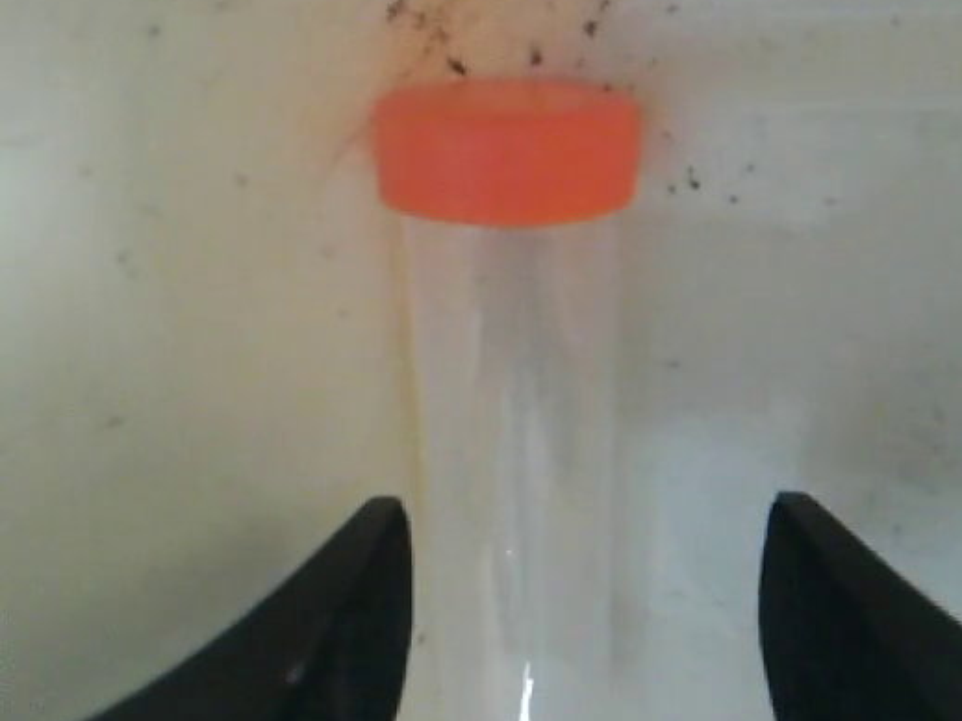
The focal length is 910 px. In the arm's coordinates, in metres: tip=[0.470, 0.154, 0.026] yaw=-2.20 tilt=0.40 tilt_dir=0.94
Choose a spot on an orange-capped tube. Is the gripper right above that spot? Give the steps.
Orange-capped tube: pixel (508, 177)
Going straight down, the gripper lands at: (637, 489)
Offset right in the picture ≈ -0.006 m
Offset up in the picture ≈ 0.052 m
Picture right, in the arm's axes = (cos(yaw), sin(yaw)) = (cos(-2.20), sin(-2.20)) = (-0.589, -0.808)
Picture up, in the arm's axes = (-sin(yaw), cos(yaw)) = (0.808, -0.589)
Move = offset right × picture right + offset up × picture up = -0.006 × (-0.589, -0.808) + 0.052 × (0.808, -0.589) = (0.046, -0.026) m
Goal = tip + move = (0.470, 0.154) + (0.046, -0.026) = (0.516, 0.128) m
Length of the move = √(0.046² + (-0.026)²) = 0.053 m
Lined up (within 0.02 m)? 0.053 ≥ 0.02, so no
